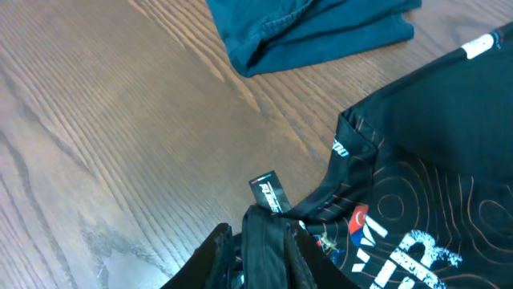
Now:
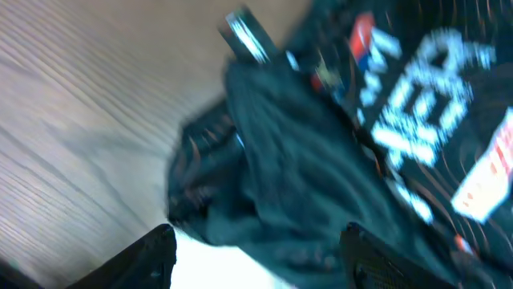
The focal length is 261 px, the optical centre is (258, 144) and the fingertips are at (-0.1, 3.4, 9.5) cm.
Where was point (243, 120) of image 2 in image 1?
[250, 263]
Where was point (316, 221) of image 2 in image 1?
out of view
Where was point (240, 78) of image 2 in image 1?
[258, 229]
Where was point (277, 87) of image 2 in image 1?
[283, 245]
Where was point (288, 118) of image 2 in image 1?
[288, 273]
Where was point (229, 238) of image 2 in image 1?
out of view
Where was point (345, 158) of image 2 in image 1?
out of view
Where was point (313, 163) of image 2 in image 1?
out of view
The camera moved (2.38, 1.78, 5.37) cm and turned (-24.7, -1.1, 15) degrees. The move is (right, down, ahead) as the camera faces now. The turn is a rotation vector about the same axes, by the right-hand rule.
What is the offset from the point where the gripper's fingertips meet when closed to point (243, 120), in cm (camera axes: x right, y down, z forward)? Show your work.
Match in image 1: (250, 263)
Lens distortion: small
Corrected for the turn = (250, 263) rotated by (24.7, 1.1, -15) degrees = (270, 142)
Disparity in x = 270 − 243 = 27 px
Pixels from centre = 270 − 258 = 12 px
Depth = (focal length × move right − pixels from centre × move ahead) / disparity = (261 × 2.38 − 12 × 5.37) / 27 = (621.18 − 64.44) / 27 = 556.74 / 27 = 20.6 cm
Right of the camera = (x − centre x) × depth / focal length = (243 − 258) × 20.6 / 261 = -1.2 cm
Down from the camera = (y − centre y) × depth / focal length = (120 − 144) × 20.6 / 261 = -1.9 cm
Offset = (right, down, depth) − fingertips = (-1.2, -1.9, 20.6) − (-0.1, 3.4, 9.5) = (-1.1, -5.3, 11.1) cm
Is that point where the fingertips would close? no
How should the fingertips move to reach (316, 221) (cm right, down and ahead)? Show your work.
Match in image 1: out of view, so can't triangulate
Depth by eye ≈ 20.6 cm
Right of the camera = (x − centre x) × depth / focal length = (316 − 258) × 20.6 / 261 = 4.6 cm
Down from the camera = (y − centre y) × depth / focal length = (221 − 144) × 20.6 / 261 = 6.1 cm
Offset = (right, down, depth) − fingertips = (4.6, 6.1, 20.6) − (-0.1, 3.4, 9.5) = (4.7, 2.7, 11.1) cm
Is that point where the fingertips would close? no
